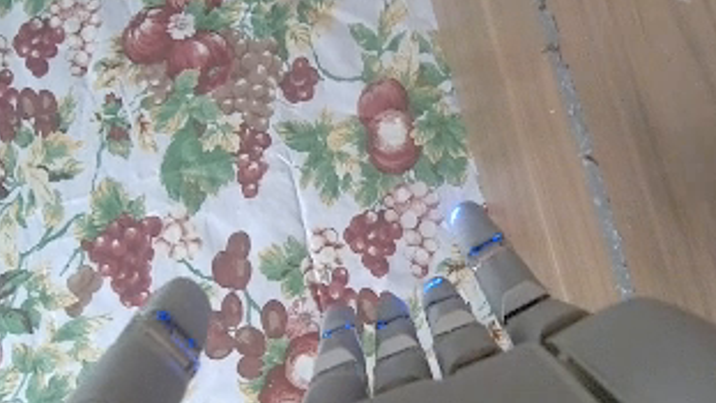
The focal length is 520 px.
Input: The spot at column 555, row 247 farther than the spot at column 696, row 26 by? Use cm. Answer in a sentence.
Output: The spot at column 555, row 247 is farther by 17.7 cm.
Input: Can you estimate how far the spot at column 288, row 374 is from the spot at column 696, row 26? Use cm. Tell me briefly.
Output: ~43.1 cm
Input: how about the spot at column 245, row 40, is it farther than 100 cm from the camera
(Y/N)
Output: N
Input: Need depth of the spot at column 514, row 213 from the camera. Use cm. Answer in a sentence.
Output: It's roughly 42.8 cm from the lens.
